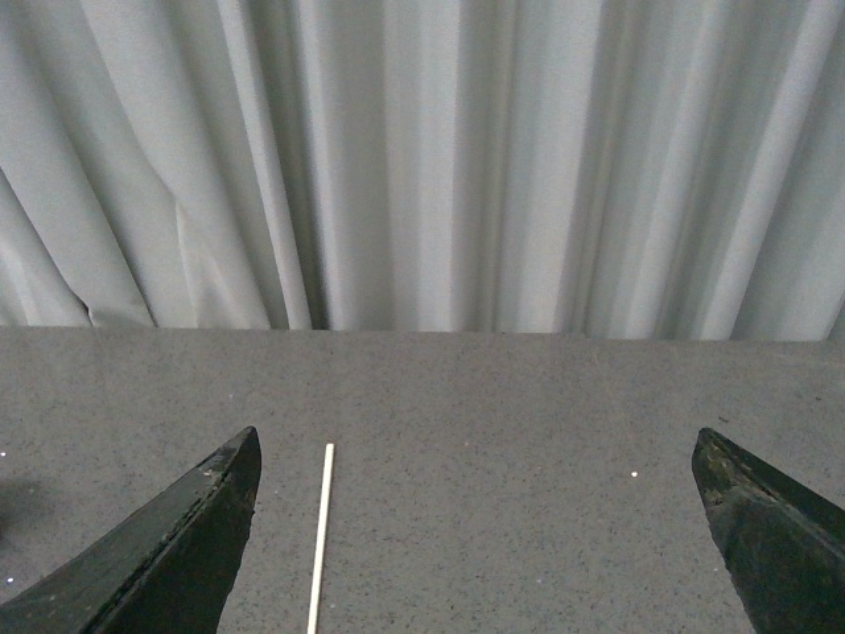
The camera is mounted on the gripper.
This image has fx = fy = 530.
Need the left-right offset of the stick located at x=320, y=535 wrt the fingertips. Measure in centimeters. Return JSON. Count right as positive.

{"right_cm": -9.1}

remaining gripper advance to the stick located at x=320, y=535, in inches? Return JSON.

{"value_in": 7.9}

